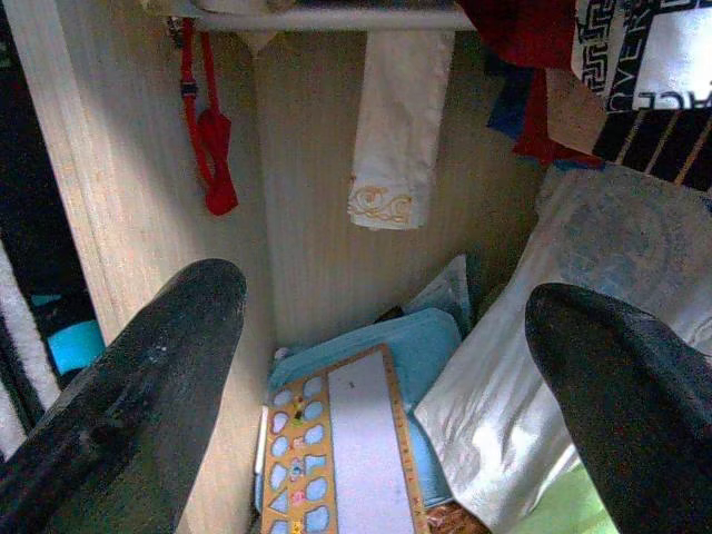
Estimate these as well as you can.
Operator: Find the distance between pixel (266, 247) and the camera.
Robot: 64.9cm.
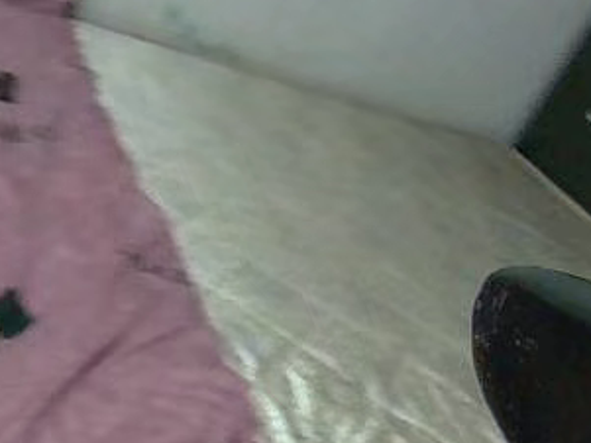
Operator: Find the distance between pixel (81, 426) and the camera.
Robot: 54.1cm.
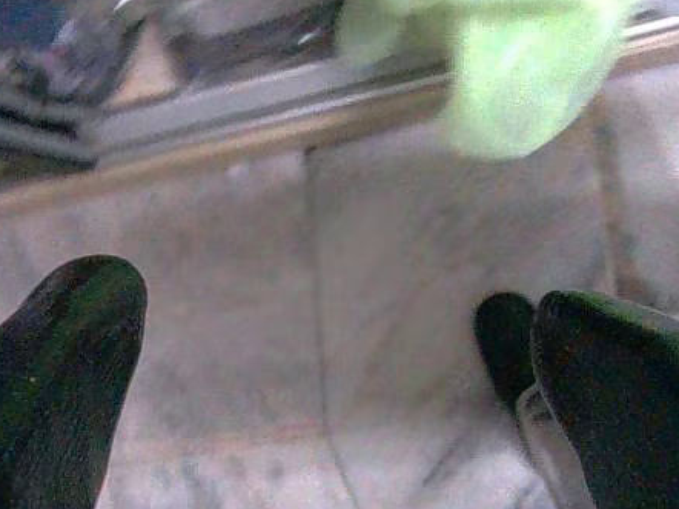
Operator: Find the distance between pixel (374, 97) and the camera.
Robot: 53.2cm.
